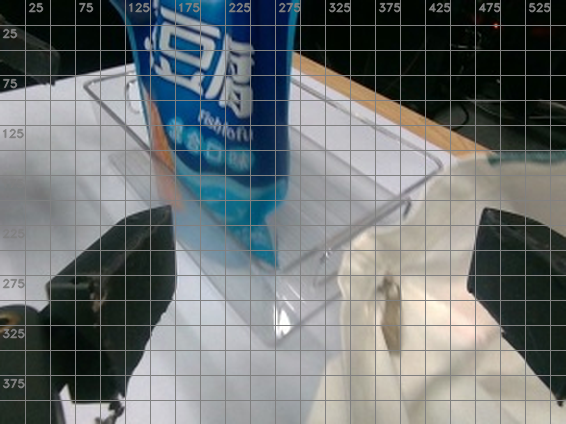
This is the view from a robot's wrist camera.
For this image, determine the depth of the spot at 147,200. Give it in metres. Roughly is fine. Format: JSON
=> {"estimate_m": 0.32}
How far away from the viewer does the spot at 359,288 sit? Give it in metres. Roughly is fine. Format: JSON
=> {"estimate_m": 0.16}
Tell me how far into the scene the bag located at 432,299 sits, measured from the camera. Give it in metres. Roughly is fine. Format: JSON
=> {"estimate_m": 0.18}
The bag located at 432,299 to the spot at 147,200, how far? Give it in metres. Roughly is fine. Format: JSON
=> {"estimate_m": 0.24}
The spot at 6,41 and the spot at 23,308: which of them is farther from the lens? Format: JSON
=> {"estimate": "spot at 6,41"}
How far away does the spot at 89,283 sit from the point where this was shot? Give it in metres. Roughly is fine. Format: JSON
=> {"estimate_m": 0.06}
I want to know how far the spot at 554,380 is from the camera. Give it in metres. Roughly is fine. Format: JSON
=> {"estimate_m": 0.07}
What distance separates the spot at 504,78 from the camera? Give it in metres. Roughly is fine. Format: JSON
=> {"estimate_m": 1.86}
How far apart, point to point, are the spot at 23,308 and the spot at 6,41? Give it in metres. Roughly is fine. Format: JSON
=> {"estimate_m": 0.26}
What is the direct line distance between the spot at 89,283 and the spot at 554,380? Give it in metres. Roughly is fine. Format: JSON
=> {"estimate_m": 0.08}
